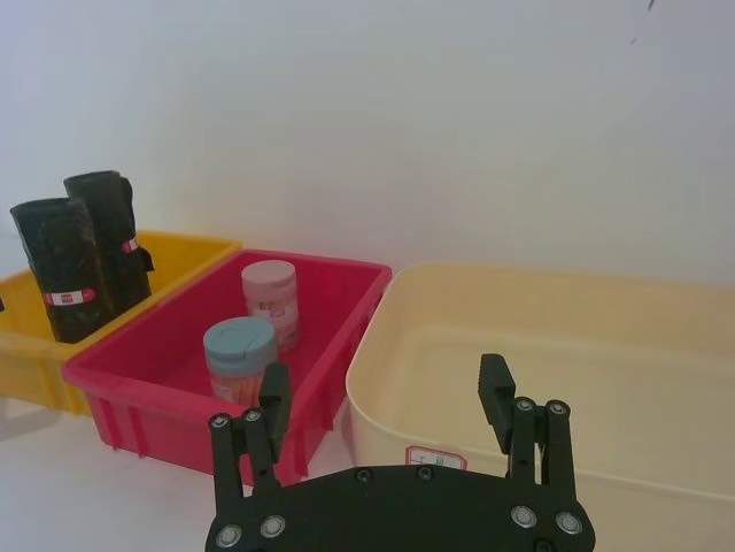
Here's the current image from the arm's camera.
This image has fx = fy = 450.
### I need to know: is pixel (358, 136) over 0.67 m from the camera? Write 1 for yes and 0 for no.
0

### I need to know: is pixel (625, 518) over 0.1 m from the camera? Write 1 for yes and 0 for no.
1

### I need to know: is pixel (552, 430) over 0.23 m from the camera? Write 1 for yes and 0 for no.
0

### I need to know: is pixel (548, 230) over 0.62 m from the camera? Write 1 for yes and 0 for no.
0

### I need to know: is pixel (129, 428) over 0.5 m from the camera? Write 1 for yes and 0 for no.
0

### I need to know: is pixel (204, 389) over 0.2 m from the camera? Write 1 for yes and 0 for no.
1

